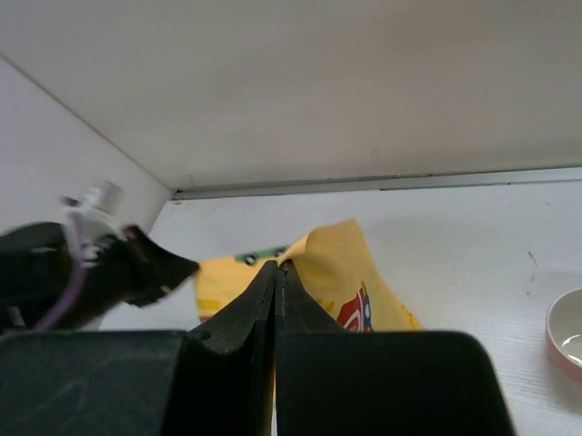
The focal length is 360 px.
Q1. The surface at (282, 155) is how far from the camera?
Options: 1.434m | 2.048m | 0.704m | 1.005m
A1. 0.704m

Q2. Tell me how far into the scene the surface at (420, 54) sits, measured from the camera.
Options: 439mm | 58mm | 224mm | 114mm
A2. 439mm

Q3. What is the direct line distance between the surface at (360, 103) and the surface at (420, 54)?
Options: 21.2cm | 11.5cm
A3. 11.5cm

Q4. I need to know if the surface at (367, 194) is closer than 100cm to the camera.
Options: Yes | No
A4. Yes

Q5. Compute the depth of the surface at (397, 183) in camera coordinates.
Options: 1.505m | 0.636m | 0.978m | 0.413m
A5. 0.636m

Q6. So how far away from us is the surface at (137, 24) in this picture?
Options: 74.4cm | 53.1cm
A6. 53.1cm

